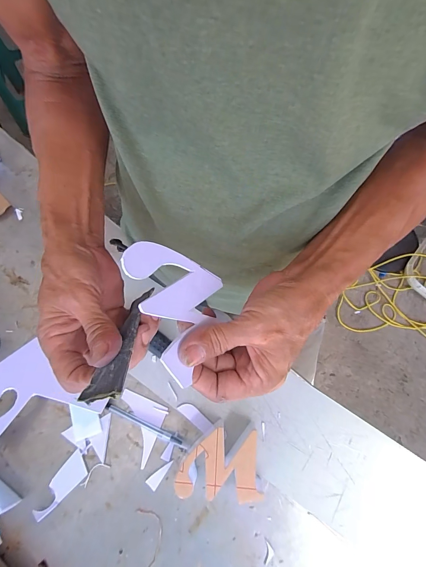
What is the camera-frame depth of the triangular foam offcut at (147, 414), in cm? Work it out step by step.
Edges: (167, 407), (140, 469)
Real size across the view ≈ 9.6 cm
Size in pixels = √((167 − 140)² + (469 − 407)²) = 68 px
Focal length ≈ 300 px
Depth = focal length × real size ÷ size in pixels = 300 × 9.6 ÷ 68 = 42.4 cm
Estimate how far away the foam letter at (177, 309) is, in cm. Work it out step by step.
Edges: (130, 245), (190, 386)
Real size across the view ≈ 12.2 cm
Size in pixels = √((190 − 130)² + (386 − 245)²) = 153 px
Depth = focal length × real size ÷ size in pixels = 300 × 12.2 ÷ 153 = 23.9 cm
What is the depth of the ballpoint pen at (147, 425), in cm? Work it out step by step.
Edges: (106, 406), (187, 446)
Real size across the view ≈ 12.9 cm
Size in pixels = √((187 − 106)² + (446 − 406)²) = 90 px
Depth = focal length × real size ÷ size in pixels = 300 × 12.9 ÷ 90 = 43.0 cm
